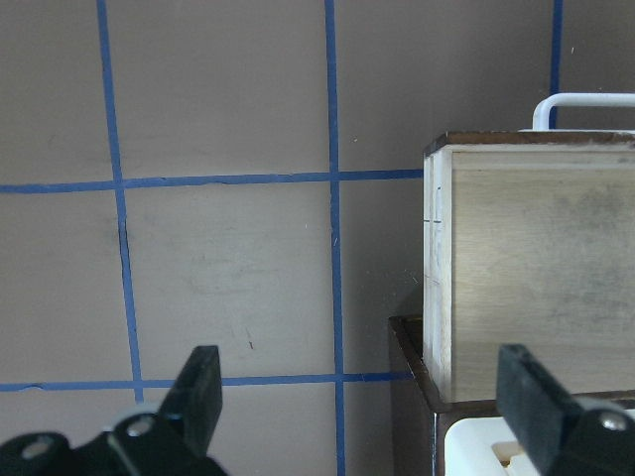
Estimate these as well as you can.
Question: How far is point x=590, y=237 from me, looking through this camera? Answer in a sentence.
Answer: The camera sees point x=590, y=237 at a depth of 15.9 in.

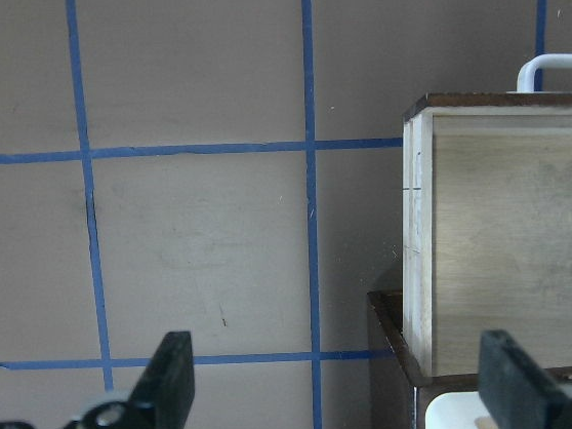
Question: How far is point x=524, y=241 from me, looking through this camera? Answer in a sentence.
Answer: The camera sees point x=524, y=241 at a depth of 15.5 in.

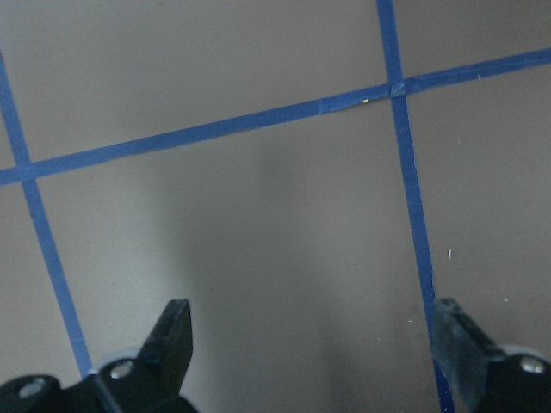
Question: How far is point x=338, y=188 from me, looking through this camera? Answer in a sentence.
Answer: The camera sees point x=338, y=188 at a depth of 10.4 in.

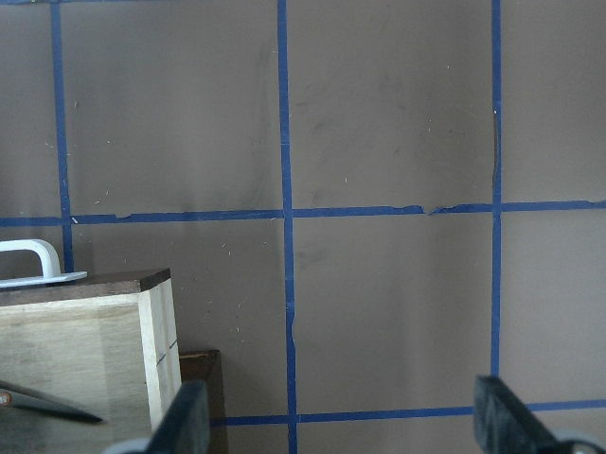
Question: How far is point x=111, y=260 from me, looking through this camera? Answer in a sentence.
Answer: The camera sees point x=111, y=260 at a depth of 19.2 in.

